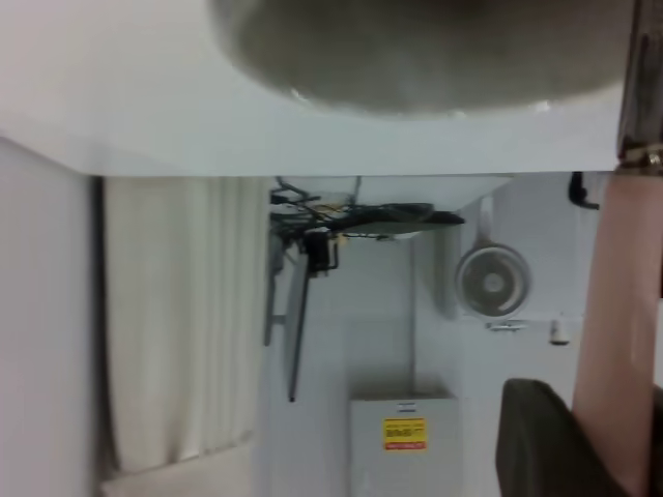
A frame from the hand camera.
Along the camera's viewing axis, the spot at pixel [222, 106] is 0.41 m out.
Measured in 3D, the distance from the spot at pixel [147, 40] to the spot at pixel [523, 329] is 2.14 m.
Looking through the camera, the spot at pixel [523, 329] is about 2.26 m away.
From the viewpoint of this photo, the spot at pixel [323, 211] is 1.36 m away.
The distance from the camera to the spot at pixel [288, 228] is 1.61 m.
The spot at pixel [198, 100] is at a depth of 0.40 m.
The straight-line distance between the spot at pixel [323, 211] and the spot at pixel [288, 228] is 0.26 m.
